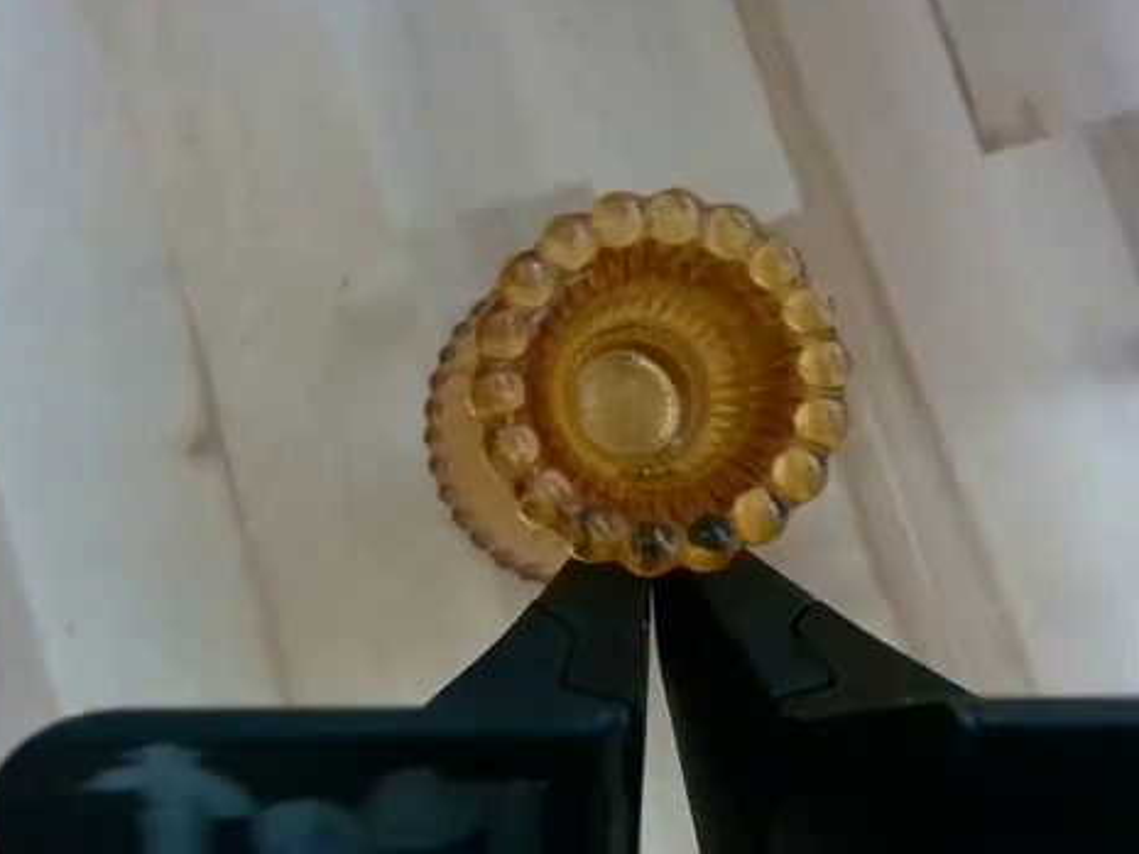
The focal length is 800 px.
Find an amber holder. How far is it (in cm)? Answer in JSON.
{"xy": [638, 414], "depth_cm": 9.3}
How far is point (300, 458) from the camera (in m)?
0.16
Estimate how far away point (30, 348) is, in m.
0.16
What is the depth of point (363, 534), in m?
0.16
